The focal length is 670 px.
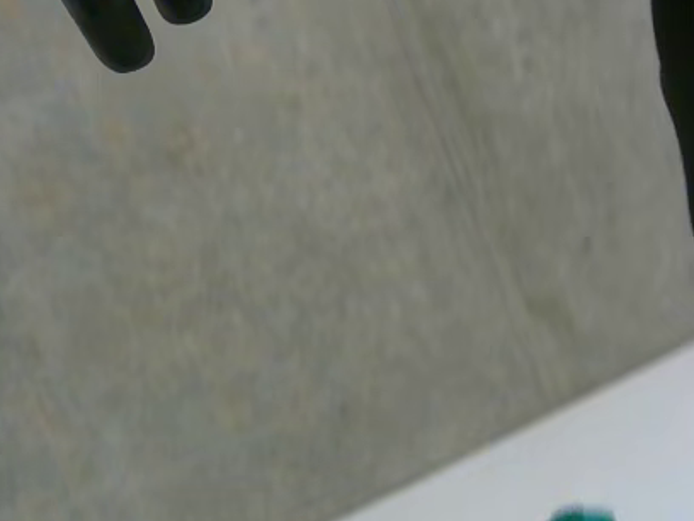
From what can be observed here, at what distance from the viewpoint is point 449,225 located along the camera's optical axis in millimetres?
678

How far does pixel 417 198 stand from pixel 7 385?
1.396ft

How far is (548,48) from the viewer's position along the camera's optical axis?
2.214 ft

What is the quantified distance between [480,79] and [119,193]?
1.221 ft

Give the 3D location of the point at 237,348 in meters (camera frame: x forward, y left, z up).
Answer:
(0.663, 0.106, -0.084)

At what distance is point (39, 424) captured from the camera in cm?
64.9

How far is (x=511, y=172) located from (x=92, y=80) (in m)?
0.418

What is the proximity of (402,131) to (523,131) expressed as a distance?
0.128 metres

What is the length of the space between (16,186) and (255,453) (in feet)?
1.112

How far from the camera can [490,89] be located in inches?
26.41

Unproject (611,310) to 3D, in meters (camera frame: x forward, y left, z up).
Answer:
(0.708, -0.284, -0.054)

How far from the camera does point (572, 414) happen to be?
2.253 feet

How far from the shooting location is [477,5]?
66.2 cm

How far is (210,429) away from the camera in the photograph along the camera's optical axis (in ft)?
2.186

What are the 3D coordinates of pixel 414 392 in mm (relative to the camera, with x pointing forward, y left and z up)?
(688, -69, -133)

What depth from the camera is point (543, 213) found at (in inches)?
27.14

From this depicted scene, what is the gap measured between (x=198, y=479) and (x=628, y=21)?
64.5 cm

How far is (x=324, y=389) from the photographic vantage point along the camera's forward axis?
2.219 ft
